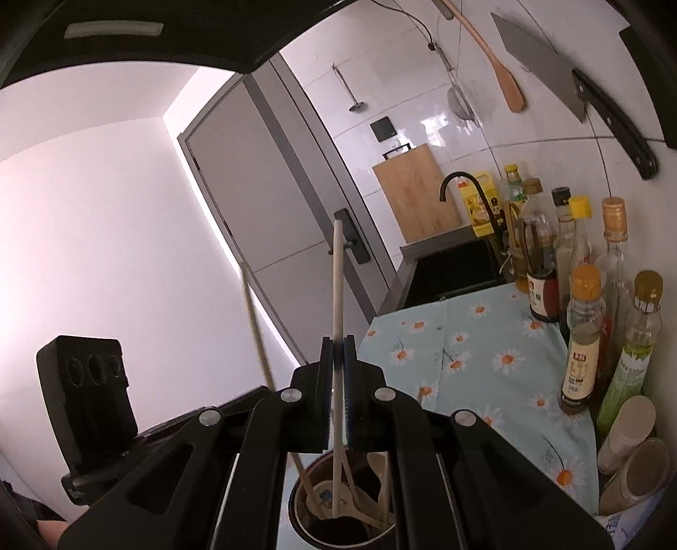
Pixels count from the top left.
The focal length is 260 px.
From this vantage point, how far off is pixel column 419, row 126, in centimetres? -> Approximately 85.4 cm
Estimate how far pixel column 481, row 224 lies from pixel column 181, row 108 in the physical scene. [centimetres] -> Approximately 184.8 cm
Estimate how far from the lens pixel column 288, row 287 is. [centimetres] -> Approximately 153.7 cm
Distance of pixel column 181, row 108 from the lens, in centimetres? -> Approximately 119.9 cm
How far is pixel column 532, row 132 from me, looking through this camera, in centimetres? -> Approximately 31.8 cm
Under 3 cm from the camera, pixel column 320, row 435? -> No
